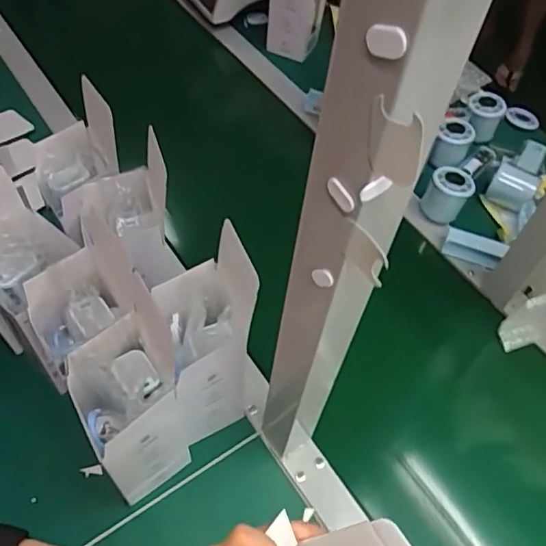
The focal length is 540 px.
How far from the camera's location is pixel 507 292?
2.169 feet

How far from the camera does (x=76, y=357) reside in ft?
1.312

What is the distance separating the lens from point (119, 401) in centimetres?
43.0

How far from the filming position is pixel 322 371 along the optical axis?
39.8cm

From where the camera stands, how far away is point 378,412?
0.939 meters

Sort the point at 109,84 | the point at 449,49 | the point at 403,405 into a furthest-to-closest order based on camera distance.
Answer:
the point at 109,84 → the point at 403,405 → the point at 449,49

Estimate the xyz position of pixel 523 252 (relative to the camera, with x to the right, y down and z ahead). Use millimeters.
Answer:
(282, -24, 610)

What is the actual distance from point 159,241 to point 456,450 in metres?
0.617

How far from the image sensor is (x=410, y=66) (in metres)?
0.189

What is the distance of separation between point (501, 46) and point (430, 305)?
1645 mm

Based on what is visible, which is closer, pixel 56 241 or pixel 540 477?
pixel 56 241

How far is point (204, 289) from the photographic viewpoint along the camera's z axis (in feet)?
1.542

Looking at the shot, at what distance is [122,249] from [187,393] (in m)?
0.133

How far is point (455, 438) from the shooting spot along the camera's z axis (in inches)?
33.38

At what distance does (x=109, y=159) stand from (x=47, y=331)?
0.175m

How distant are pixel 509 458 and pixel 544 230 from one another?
1.353ft

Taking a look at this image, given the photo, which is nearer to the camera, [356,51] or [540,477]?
[356,51]

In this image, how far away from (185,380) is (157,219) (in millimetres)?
149

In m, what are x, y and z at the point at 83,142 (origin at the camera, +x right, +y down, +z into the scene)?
(-0.188, -0.129, 0.538)

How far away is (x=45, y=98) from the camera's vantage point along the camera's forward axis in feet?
3.658

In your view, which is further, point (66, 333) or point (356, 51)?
point (66, 333)

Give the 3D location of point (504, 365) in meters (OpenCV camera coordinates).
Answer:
(0.319, 0.128, 0.745)

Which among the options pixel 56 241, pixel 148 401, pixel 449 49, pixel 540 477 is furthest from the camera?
pixel 540 477
